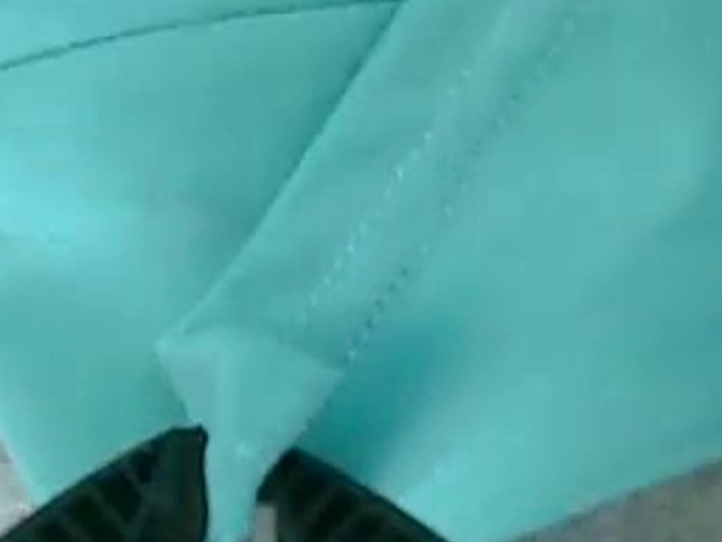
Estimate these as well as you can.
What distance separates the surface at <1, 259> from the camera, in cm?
From the viewpoint of this photo, the surface at <1, 259> is 17.8 cm away.

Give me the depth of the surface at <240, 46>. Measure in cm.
From the viewpoint of this photo, the surface at <240, 46> is 16.7 cm away.

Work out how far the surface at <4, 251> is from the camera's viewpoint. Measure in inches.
The camera sees the surface at <4, 251> at a depth of 7.0 in.

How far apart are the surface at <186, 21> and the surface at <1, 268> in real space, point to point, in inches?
The straight-line distance between the surface at <186, 21> and the surface at <1, 268> is 1.8 in.

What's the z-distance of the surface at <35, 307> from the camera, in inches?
Looking through the camera, the surface at <35, 307> is about 7.1 in away.

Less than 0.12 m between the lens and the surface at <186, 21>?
No.

